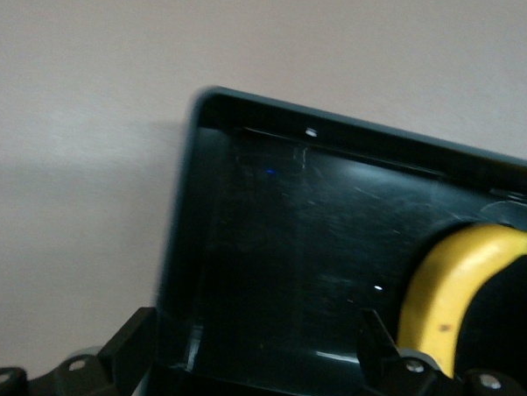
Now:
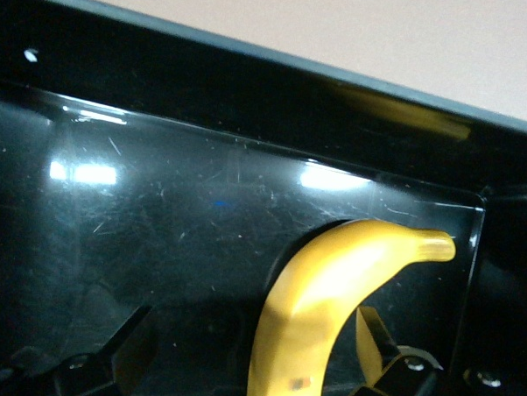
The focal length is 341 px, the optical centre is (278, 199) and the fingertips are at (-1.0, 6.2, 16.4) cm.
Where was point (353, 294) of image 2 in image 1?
[482, 274]
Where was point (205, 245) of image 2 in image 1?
[372, 237]
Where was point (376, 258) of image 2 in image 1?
[499, 251]
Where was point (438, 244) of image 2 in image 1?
out of view
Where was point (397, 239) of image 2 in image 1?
[513, 239]
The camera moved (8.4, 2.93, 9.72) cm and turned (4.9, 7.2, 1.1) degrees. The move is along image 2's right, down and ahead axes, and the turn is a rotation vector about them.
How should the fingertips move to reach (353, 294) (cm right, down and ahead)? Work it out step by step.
Same point in image 1: (482, 274)
Lens distortion: small
Without the rotation = (482, 274) rotated by (-4.9, -7.2, -1.1) degrees = (433, 296)
Shift in x = 433 - 353 = 80 px
Pixels from centre = 433 - 278 = 155 px
Depth = (focal length * move right - pixels from centre * move ahead) / shift = (341 * 8.4 - 155 * 9.72) / 80 = (2864.4 - 1506.6) / 80 = 1357.8 / 80 = 17.0 cm
Right of the camera = (x - centre x) * depth / focal length = (353 - 278) * 17.0 / 341 = 3.7 cm
Down from the camera = (y - centre y) * depth / focal length = (294 - 199) * 17.0 / 341 = 4.7 cm
From the fingertips = (right, down, depth) - fingertips = (3.7, 4.7, 17.0) - (-1.0, 6.2, 16.4) = (4.7, -1.5, 0.6) cm
Between the fingers? maybe
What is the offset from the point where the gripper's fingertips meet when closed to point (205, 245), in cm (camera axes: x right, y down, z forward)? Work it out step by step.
Same point in image 1: (372, 237)
Lens distortion: small
Without the rotation = (372, 237) rotated by (-4.9, -7.2, -1.1) degrees = (329, 264)
Shift in x = 329 - 205 = 124 px
Pixels from centre = 329 - 278 = 51 px
Depth = (focal length * move right - pixels from centre * move ahead) / shift = (341 * 8.4 - 51 * 9.72) / 124 = (2864.4 - 495.72) / 124 = 2368.68 / 124 = 19.1 cm
Right of the camera = (x - centre x) * depth / focal length = (205 - 278) * 19.1 / 341 = -4.1 cm
Down from the camera = (y - centre y) * depth / focal length = (245 - 199) * 19.1 / 341 = 2.6 cm
From the fingertips = (right, down, depth) - fingertips = (-4.1, 2.6, 19.1) - (-1.0, 6.2, 16.4) = (-3.1, -3.6, 2.7) cm
Between the fingers? no
